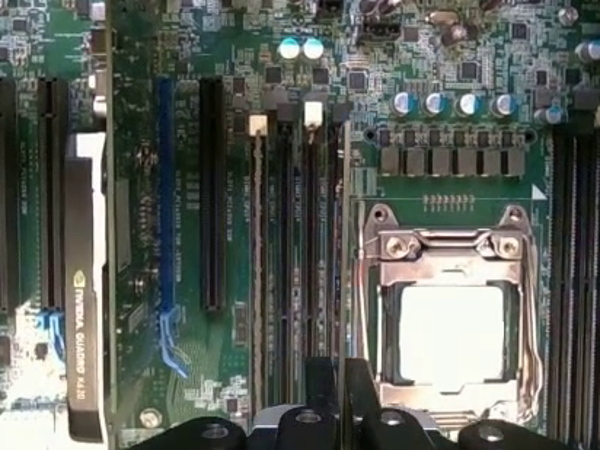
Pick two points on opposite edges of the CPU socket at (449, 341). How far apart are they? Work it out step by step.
Real size ≈ 8.3 cm
Edges: (446, 229), (453, 432)
Size in pixels = √((453 − 446)² + (432 − 229)²) = 203 px
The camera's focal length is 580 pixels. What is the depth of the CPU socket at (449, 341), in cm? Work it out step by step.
Depth = focal length × real size / size in pixels = 580 × 8.3 / 203 = 23.7 cm
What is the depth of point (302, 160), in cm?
22.6
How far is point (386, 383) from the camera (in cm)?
23.1
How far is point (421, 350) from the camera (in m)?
0.23
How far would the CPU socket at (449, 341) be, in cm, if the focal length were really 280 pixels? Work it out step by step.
Depth = focal length × real size / size in pixels = 280 × 8.3 / 203 = 11.4 cm
